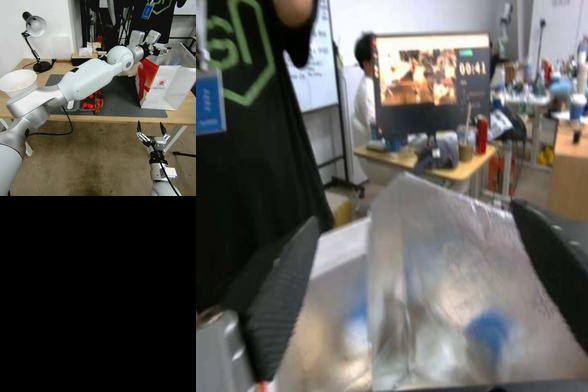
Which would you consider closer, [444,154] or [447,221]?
[447,221]

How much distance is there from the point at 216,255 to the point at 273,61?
38.2cm

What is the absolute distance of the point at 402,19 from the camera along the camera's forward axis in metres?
3.88

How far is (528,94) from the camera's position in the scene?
253.0cm

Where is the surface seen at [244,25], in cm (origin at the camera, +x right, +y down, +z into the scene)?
(-32.9, -28.6, 59.4)

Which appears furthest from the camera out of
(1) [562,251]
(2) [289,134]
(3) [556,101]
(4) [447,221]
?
(3) [556,101]

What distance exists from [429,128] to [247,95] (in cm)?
96.1

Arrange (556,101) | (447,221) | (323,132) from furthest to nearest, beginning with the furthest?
(323,132)
(556,101)
(447,221)

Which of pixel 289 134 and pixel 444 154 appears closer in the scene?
pixel 289 134

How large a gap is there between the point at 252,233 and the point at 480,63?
1214 mm

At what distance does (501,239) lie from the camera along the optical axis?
0.29 metres

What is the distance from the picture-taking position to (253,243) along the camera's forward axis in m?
0.66

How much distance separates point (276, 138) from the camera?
656 mm

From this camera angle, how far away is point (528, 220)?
0.378 feet

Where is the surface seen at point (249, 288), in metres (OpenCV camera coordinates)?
(-0.047, 0.023, 0.088)

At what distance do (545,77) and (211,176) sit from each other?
3045 mm

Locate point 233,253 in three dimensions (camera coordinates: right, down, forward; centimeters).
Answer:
(-39.4, 10.7, 65.7)

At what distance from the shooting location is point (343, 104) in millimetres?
3489

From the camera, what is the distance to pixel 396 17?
3809mm

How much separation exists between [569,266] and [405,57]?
1.32m

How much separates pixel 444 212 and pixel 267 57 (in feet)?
1.75

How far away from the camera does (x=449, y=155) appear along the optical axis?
1.30 meters

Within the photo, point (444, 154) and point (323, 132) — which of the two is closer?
point (444, 154)
